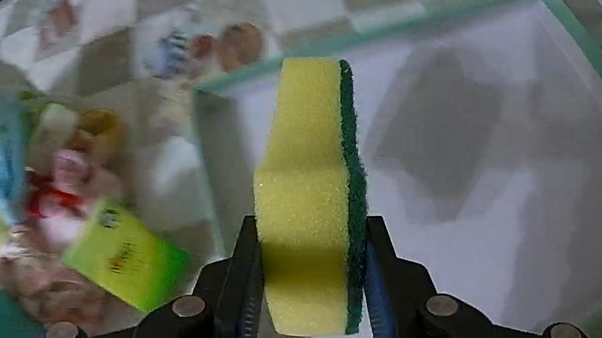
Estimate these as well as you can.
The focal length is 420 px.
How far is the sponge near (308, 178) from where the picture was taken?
Estimated at 99mm.

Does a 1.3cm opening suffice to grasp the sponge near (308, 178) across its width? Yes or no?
no

